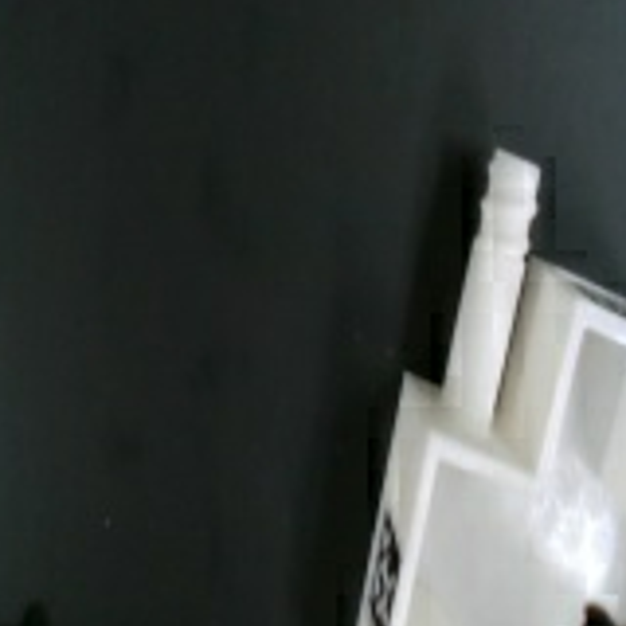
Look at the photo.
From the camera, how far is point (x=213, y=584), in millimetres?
205
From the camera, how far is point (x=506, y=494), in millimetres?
208
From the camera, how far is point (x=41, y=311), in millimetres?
187
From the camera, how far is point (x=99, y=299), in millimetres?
188
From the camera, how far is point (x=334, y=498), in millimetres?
205
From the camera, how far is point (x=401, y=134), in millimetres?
188
